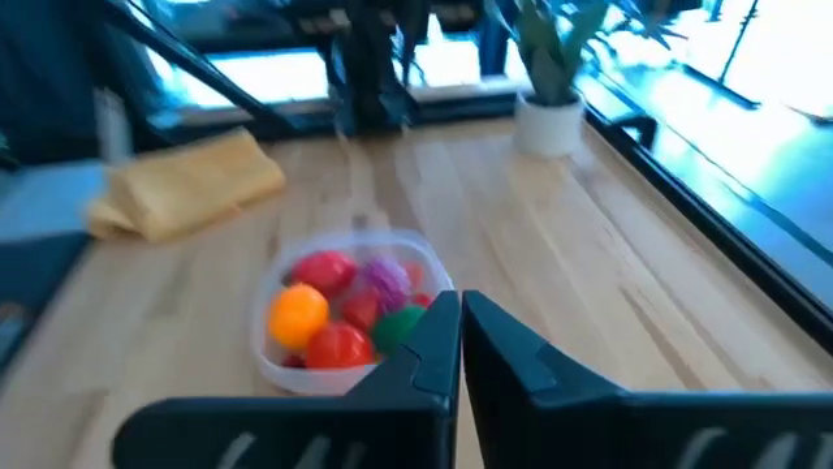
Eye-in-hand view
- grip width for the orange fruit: 5 cm
